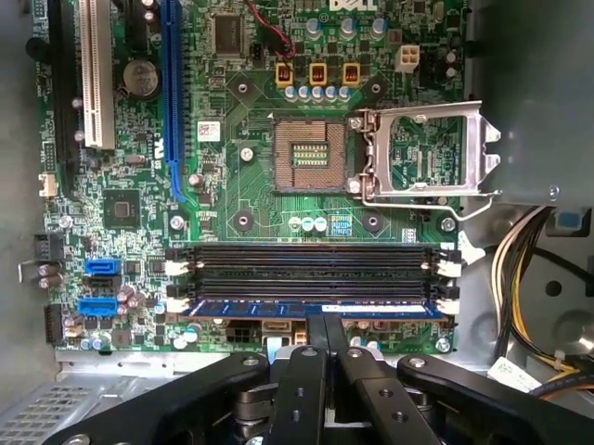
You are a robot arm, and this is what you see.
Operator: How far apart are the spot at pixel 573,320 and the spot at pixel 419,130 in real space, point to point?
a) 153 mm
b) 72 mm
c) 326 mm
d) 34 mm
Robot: a
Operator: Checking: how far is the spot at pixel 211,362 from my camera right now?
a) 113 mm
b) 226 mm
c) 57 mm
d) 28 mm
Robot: b
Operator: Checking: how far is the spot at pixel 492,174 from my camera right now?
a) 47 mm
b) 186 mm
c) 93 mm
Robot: b
